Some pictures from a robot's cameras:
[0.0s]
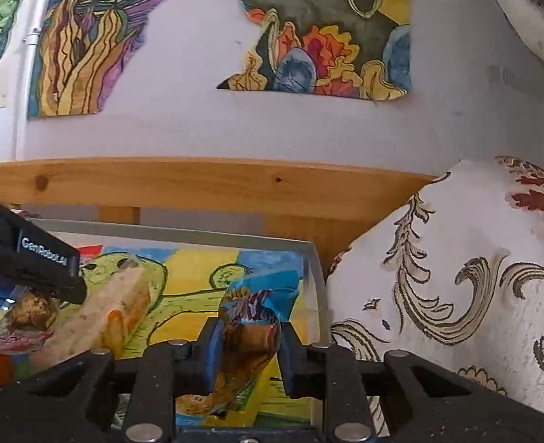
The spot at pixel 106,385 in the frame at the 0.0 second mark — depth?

Roughly 71 mm

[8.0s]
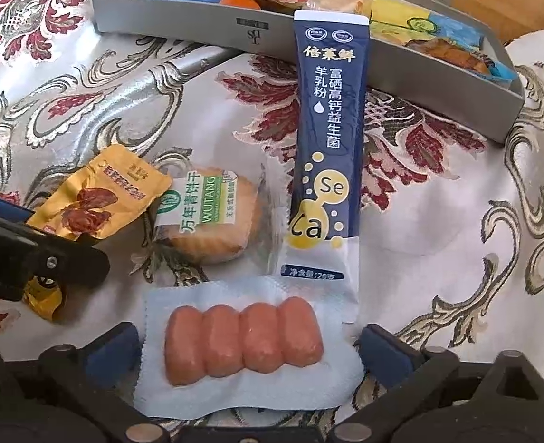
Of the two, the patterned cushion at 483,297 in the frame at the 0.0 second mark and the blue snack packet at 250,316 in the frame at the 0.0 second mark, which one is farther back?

The patterned cushion

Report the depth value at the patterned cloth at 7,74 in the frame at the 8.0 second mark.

Roughly 235 mm

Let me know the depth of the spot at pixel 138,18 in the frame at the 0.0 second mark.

Roughly 403 mm

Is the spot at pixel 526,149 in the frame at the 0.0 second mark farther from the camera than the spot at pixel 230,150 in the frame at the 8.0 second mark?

Yes

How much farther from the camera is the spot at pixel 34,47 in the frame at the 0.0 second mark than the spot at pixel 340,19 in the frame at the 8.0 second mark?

216 mm

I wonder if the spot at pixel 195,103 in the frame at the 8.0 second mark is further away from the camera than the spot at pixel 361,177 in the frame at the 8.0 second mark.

Yes

